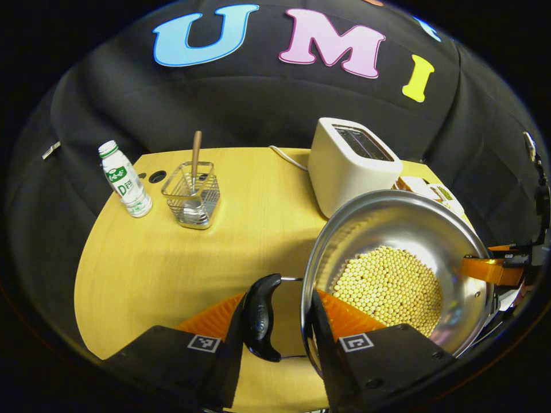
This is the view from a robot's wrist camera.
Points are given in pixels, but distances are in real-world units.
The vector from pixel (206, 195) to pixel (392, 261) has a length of 33.0 centimetres.
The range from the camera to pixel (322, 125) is 33.6 centimetres.
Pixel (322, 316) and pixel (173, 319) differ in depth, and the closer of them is pixel (322, 316).
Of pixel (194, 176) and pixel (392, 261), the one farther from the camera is pixel (194, 176).
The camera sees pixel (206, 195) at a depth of 33.5 centimetres.
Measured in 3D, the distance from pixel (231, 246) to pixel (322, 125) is 31.8 centimetres.
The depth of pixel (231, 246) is 31.1 centimetres.
